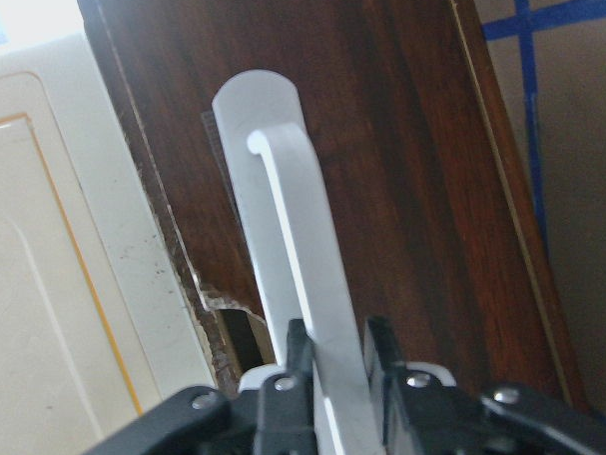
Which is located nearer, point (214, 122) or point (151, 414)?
point (151, 414)

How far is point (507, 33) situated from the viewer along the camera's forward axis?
0.25 meters

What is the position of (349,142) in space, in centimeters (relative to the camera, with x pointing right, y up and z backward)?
(2.5, 4.6, -25.1)

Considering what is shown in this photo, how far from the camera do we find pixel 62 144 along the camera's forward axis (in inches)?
8.93

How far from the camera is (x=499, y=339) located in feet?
0.90

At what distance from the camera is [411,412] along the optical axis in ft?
0.32

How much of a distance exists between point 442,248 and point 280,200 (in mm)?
159

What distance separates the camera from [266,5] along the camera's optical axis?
0.24 m

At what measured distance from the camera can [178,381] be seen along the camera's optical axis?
24.1 cm

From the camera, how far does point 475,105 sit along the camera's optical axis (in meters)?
0.27

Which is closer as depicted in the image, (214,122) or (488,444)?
(488,444)

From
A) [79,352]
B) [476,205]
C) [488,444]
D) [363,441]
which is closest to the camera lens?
[488,444]

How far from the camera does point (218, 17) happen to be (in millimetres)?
234

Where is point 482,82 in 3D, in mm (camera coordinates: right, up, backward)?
(102, 82, -264)

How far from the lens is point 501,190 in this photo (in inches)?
10.66

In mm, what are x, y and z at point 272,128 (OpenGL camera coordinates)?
(-9, 29, -135)

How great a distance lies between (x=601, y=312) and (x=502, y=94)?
132mm

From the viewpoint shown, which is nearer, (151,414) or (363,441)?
(151,414)

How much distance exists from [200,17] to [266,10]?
0.03 m

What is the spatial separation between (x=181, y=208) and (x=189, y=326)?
0.200 ft

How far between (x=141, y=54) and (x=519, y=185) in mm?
217

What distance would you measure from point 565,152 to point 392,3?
121mm

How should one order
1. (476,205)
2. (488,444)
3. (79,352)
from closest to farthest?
(488,444), (79,352), (476,205)
